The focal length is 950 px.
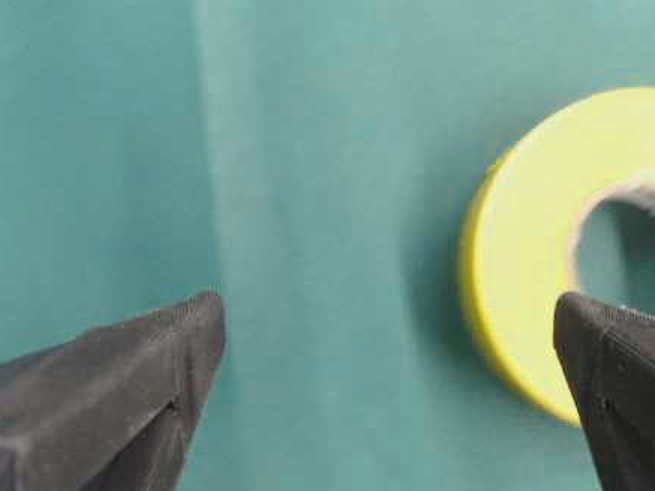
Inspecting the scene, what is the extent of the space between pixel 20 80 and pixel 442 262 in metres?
0.105

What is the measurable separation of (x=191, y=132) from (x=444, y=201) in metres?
0.061

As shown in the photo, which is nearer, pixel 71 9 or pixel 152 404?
pixel 152 404

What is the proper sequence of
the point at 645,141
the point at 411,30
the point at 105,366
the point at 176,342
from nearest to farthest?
the point at 105,366, the point at 176,342, the point at 645,141, the point at 411,30

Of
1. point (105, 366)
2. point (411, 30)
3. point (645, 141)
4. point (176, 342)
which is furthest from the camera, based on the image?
point (411, 30)

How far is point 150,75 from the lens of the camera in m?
0.222

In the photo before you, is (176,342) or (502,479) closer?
(176,342)

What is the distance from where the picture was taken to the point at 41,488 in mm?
102

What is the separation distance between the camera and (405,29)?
227mm

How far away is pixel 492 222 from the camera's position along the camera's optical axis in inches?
8.04

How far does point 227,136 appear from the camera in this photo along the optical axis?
0.726 feet

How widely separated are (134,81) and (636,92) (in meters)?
0.112

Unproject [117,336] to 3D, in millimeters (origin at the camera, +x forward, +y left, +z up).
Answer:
(137, 30, -13)

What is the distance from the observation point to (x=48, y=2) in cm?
22.2

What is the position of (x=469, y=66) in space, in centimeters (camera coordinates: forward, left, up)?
(22.7, -3.4, 4.3)

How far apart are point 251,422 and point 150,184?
2.31 inches

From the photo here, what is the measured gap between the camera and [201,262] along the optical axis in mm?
217

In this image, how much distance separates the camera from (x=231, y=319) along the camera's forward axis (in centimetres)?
21.6

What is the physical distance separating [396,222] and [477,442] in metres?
0.054

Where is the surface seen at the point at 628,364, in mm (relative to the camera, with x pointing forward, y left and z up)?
(125, -40, -16)

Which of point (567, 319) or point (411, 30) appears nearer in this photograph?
point (567, 319)

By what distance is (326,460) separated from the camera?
0.214 meters

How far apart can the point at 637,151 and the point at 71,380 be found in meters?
0.138
